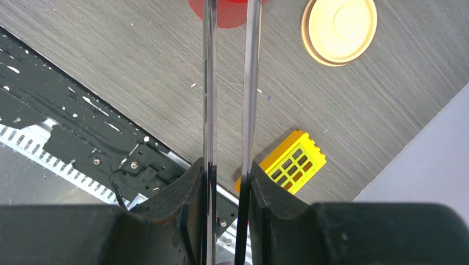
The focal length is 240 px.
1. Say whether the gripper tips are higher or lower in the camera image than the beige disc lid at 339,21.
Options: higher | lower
lower
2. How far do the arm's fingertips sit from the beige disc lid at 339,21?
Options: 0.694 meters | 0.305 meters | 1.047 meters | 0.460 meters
0.305 meters
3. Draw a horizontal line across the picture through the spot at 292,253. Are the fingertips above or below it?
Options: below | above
above
